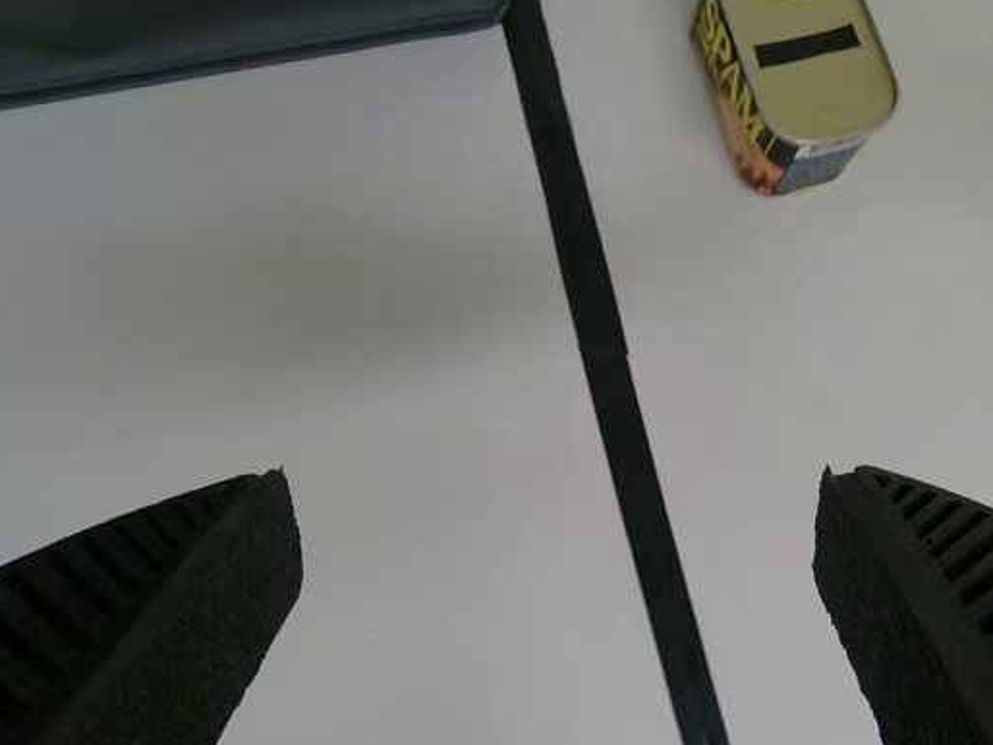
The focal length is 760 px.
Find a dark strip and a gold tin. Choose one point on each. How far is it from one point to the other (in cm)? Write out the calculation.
Dark strip: pixel (835, 39), depth ≈ 29.0 cm
Gold tin: pixel (800, 76), depth ≈ 28.7 cm
Difference in the image plane ≈ 2.1 cm
Depth difference = 29.0 − 28.7 = 0.3 cm
Total distance = √(difference in the image plane² + depth difference²) = √(2.1² + 0.3²) = 2.1 cm
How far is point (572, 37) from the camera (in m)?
0.335
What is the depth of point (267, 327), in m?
0.305
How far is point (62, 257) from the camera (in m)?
0.302
